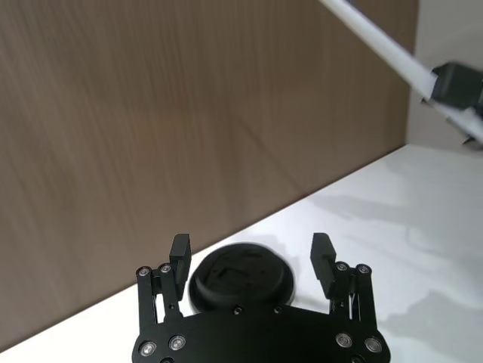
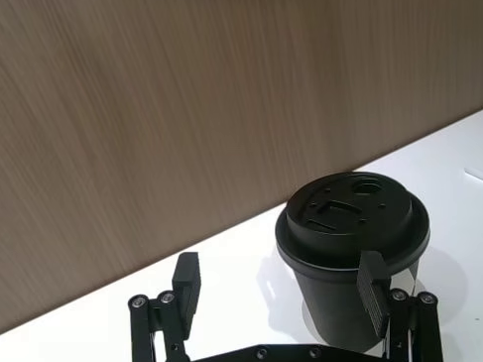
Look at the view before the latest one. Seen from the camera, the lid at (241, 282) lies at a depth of twenty-four centimetres.
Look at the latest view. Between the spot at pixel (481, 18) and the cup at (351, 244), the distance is forty centimetres.
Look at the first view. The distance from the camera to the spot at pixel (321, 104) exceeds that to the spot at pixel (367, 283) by thirty-seven centimetres.
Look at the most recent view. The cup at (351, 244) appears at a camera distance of twenty centimetres.
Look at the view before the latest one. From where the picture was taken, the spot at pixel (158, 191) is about thirty-nine centimetres away.
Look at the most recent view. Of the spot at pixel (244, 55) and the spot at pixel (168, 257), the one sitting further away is the spot at pixel (168, 257).
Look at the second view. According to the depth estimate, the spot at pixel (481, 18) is forty-five centimetres from the camera.
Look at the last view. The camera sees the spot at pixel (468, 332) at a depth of twenty-six centimetres.
